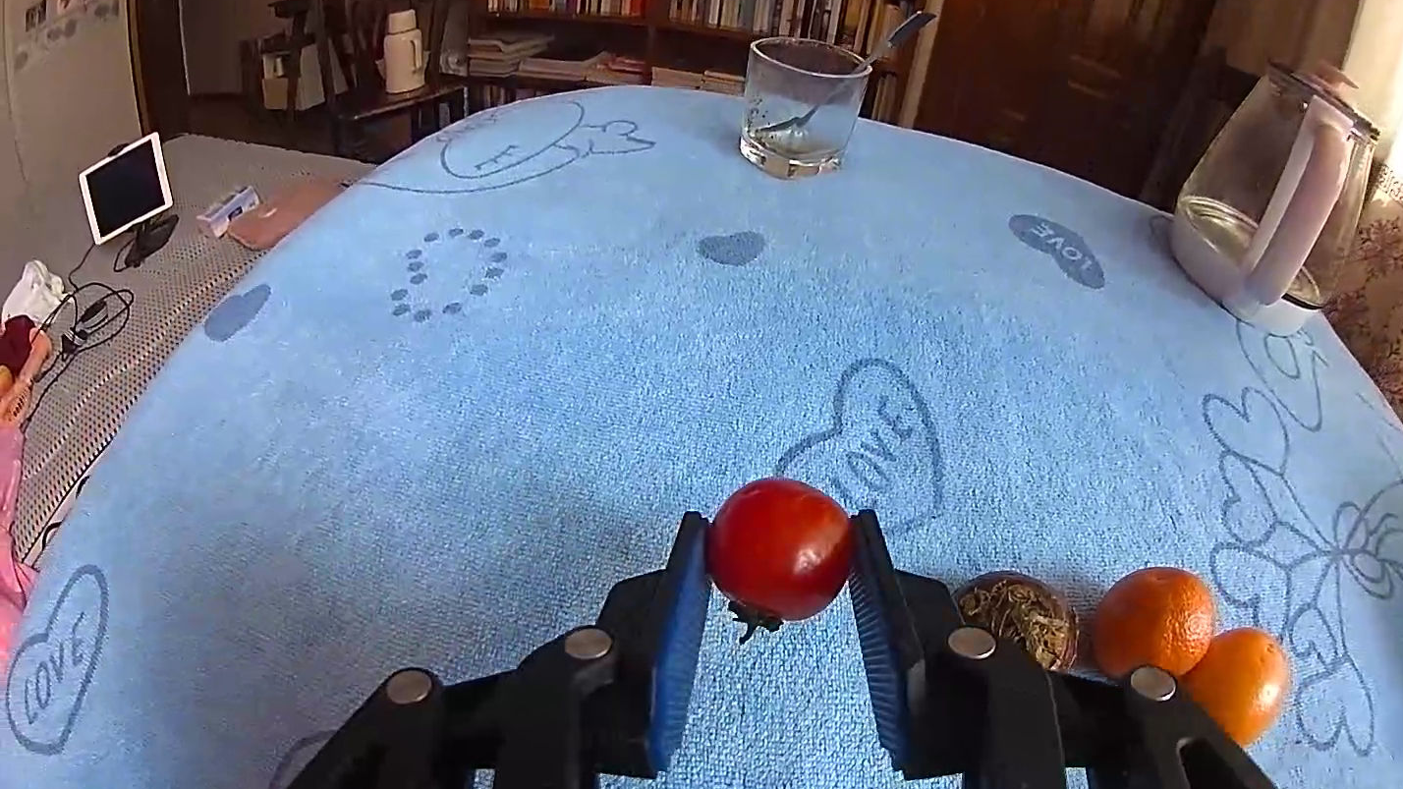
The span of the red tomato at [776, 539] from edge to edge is 1 inch.
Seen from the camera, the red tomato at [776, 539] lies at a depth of 4 inches.
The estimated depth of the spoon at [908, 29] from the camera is 11 inches.
